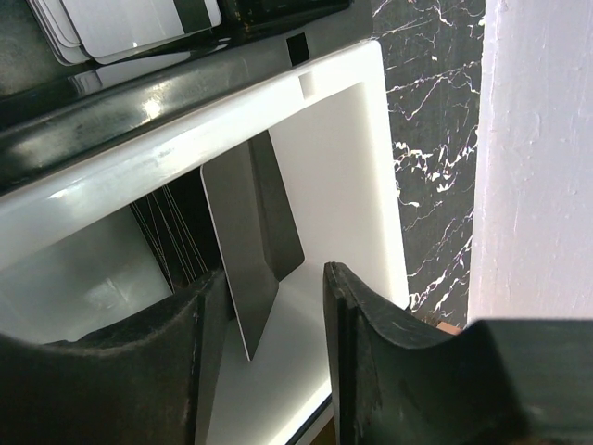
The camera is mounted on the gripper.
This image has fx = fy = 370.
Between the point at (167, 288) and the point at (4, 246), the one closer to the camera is the point at (4, 246).
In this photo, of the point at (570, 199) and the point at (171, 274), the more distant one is the point at (570, 199).
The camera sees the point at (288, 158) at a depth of 16.3 centimeters.
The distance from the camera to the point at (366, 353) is 8.0 centimeters.
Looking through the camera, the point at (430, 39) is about 27.3 centimeters away.
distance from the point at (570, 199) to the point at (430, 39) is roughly 22.8 centimeters
